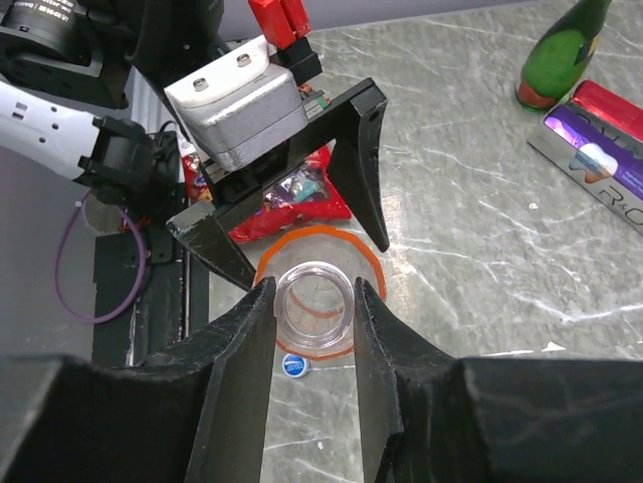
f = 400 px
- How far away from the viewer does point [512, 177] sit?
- Looks like 0.524 m.
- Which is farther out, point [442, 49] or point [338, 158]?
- Point [442, 49], I'd say.
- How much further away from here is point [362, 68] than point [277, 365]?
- Point [362, 68] is farther by 0.523 m.
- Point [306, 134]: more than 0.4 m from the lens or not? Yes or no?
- No.
